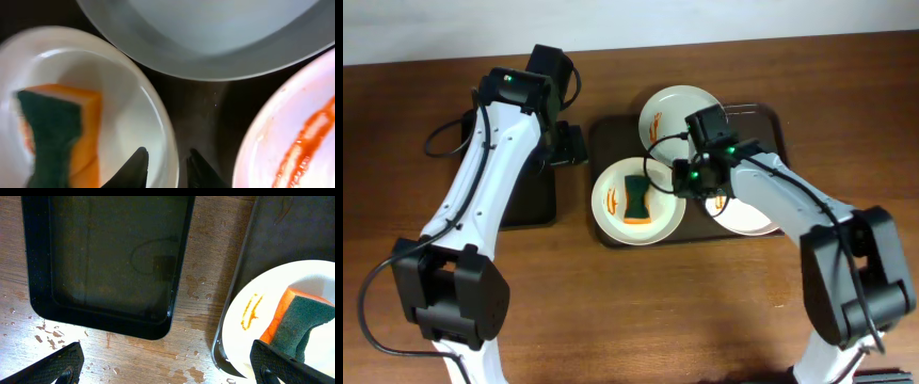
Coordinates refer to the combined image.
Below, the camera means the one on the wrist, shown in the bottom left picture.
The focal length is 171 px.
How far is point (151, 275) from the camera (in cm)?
23.6
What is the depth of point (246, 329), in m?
0.24
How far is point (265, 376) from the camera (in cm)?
8.3
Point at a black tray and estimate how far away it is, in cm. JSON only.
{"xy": [104, 258], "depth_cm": 23.6}
